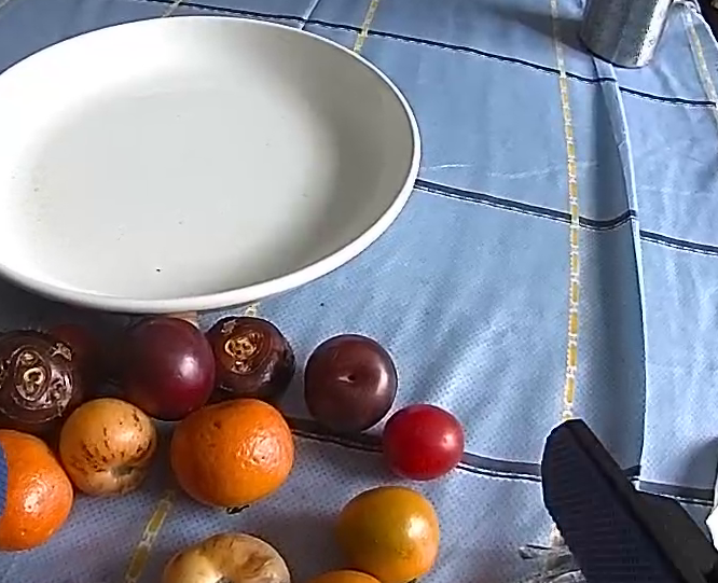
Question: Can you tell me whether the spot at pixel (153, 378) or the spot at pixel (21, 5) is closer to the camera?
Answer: The spot at pixel (153, 378), it seems.

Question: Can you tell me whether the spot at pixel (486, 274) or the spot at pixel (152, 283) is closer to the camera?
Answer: The spot at pixel (152, 283), it seems.

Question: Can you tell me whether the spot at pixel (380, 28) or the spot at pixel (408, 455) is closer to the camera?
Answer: The spot at pixel (408, 455), it seems.

